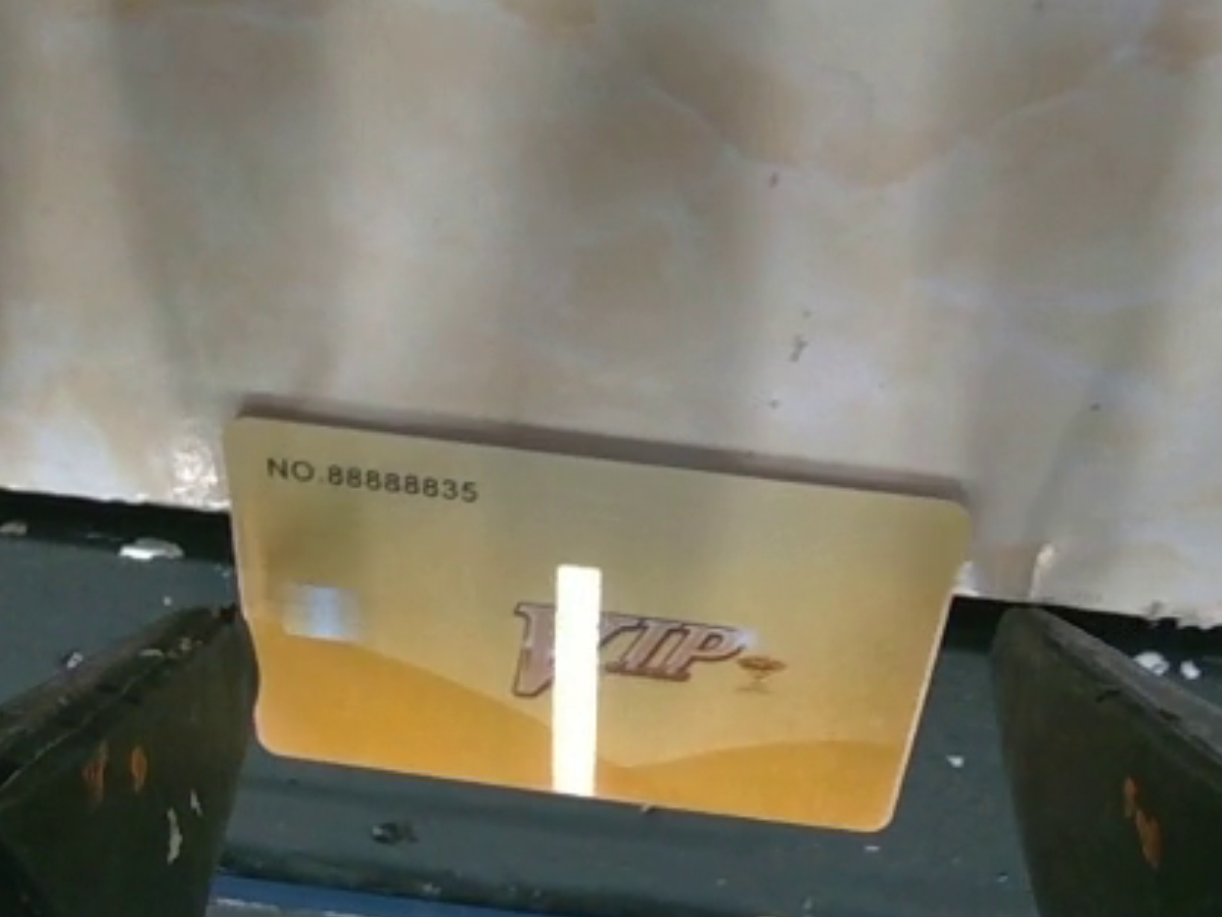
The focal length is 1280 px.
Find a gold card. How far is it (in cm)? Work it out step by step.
Location: (594, 624)
Edge pixels: (238, 578), (929, 668)
Apparent size = sqrt((929 - 238)**2 + (668 - 578)**2) = 697 px
Real size ~ 8.6 cm
Depth = focal length * real size / apparent size = 1280 * 8.6 / 697 = 15.8 cm
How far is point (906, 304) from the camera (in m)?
0.130
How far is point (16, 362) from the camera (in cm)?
14.6
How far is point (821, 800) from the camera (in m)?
0.168
